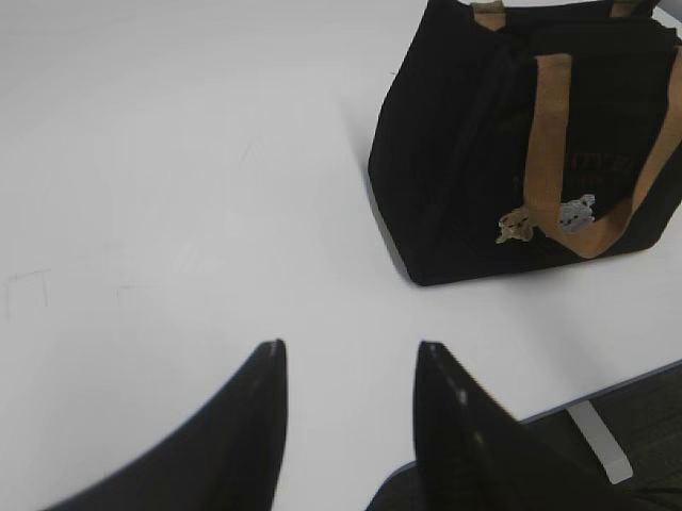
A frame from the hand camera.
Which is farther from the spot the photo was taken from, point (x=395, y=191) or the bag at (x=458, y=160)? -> Point (x=395, y=191).
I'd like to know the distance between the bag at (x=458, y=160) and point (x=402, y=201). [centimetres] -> That's roughly 6 cm.
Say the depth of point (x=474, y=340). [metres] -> Roughly 0.30 m from the viewpoint.
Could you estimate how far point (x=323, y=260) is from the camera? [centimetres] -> Maybe 33 cm.
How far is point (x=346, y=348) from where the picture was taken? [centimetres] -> That's 29 cm.
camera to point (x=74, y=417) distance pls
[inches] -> That's 10 in.
